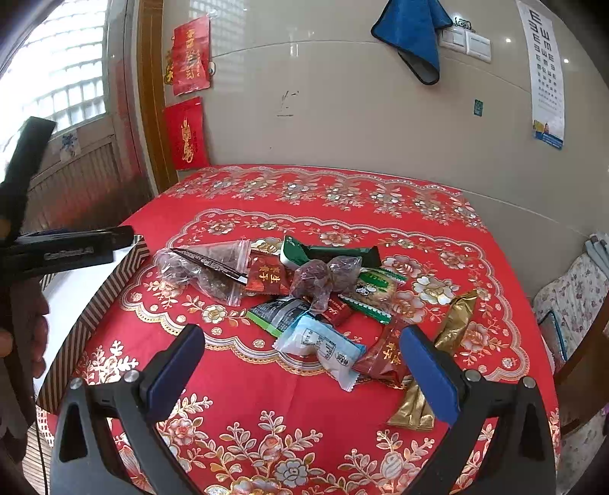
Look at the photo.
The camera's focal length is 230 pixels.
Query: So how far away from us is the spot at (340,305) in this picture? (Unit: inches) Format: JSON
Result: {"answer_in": 10.2}
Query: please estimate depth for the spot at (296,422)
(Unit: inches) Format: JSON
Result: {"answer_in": 6.5}
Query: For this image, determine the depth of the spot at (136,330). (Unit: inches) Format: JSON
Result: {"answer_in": 9.1}
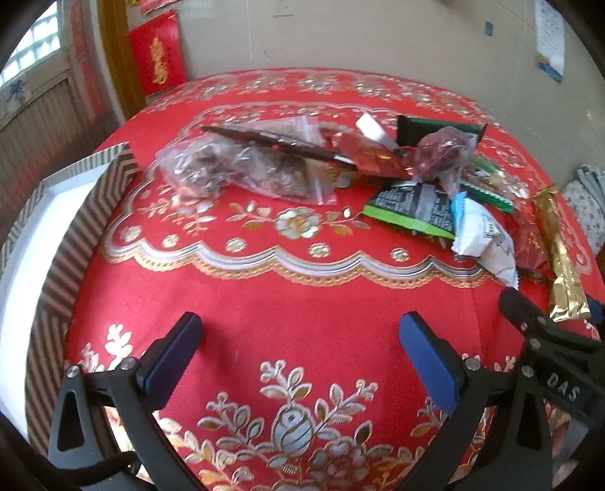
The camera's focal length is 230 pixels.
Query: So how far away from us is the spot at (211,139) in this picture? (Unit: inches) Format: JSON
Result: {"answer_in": 6.0}
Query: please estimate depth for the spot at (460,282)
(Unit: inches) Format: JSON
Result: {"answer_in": 5.0}
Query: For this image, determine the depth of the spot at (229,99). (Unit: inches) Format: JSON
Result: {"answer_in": 12.3}
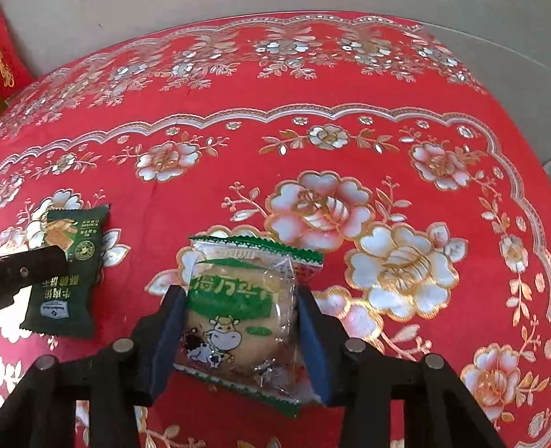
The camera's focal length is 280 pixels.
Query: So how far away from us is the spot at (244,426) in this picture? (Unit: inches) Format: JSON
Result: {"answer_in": 3.9}
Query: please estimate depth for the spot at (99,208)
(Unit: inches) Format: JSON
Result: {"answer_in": 6.5}
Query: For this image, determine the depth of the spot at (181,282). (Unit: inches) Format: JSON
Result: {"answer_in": 5.4}
